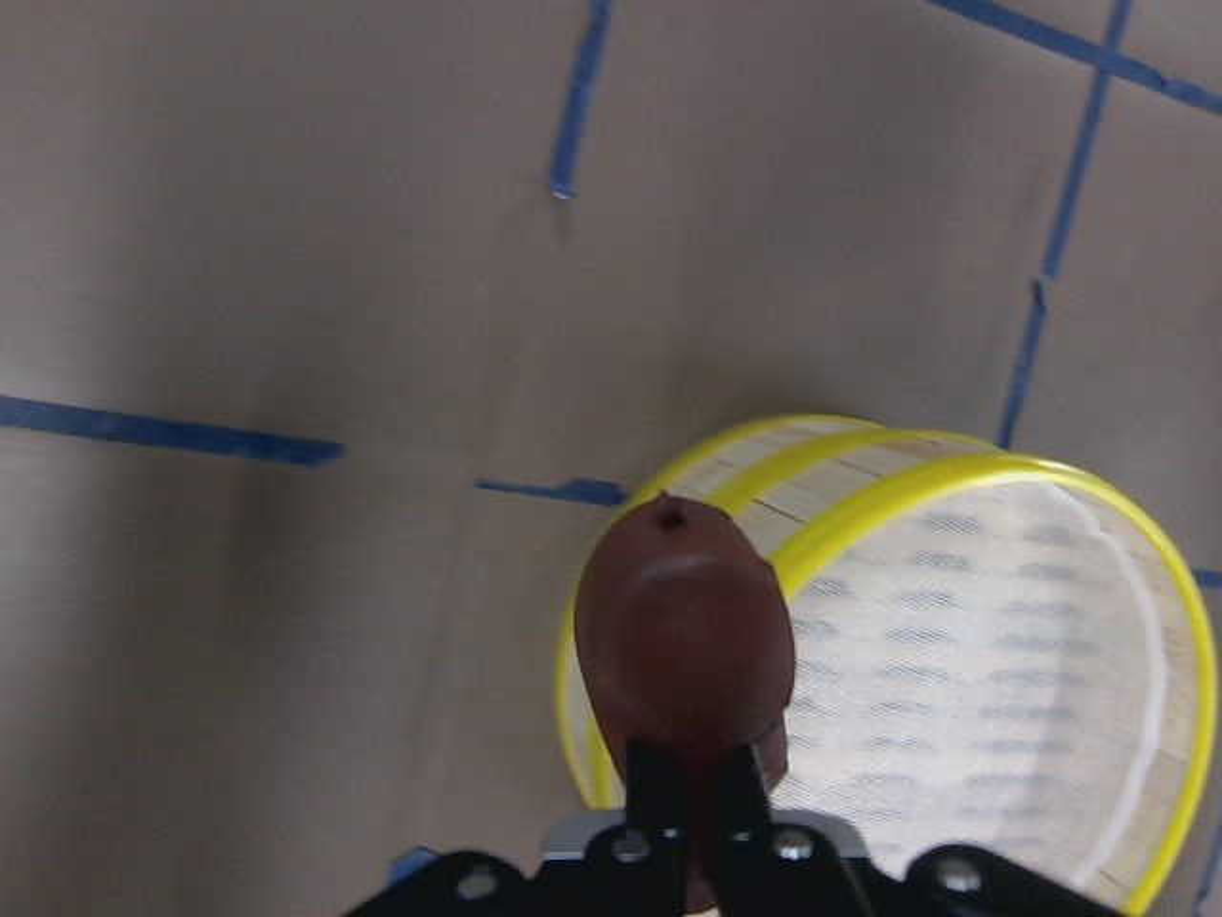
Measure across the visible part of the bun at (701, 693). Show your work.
Real size ≈ 3.1 cm
Opposite edges: (604, 733), (794, 657)
Apparent size = sqrt((794 - 604)^2 + (733 - 657)^2) = 205 px
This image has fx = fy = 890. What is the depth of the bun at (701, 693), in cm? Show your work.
Distance from the camera = focal length * real size / apparent size = 890 * 3.1 / 205 = 13.5 cm
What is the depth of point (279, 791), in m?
0.349
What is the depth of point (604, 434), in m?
0.366
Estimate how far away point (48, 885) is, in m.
0.327
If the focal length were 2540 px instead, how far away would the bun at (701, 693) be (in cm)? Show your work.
Distance from the camera = focal length * real size / apparent size = 2540 * 3.1 / 205 = 38.4 cm
